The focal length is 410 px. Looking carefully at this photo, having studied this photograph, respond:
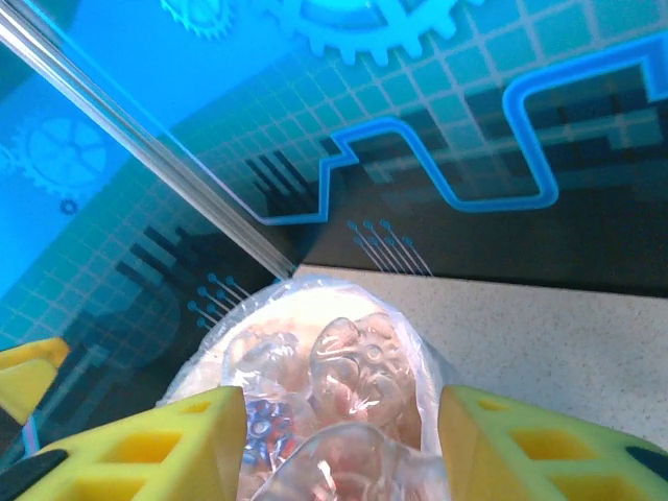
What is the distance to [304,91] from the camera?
470 millimetres

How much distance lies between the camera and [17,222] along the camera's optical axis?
676 mm

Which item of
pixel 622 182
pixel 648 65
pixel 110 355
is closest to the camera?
pixel 648 65

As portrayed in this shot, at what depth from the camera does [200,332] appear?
88.0 centimetres

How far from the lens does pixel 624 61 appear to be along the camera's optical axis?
0.920 ft

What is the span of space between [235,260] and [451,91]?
0.67 metres

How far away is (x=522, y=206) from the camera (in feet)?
1.45

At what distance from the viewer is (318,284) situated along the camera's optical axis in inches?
12.14

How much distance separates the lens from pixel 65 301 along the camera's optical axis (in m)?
0.72

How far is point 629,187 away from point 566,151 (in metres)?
0.06

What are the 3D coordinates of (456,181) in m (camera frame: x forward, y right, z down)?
(0.464, 0.138, -0.084)

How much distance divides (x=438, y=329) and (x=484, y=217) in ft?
0.61

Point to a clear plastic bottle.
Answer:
(334, 464)

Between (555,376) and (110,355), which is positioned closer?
(555,376)

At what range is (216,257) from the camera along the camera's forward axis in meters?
0.90

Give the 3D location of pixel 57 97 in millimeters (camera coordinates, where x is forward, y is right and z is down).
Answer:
(706, -485, -275)

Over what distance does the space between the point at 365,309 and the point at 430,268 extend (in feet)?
1.36

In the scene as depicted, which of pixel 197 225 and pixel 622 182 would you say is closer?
pixel 622 182
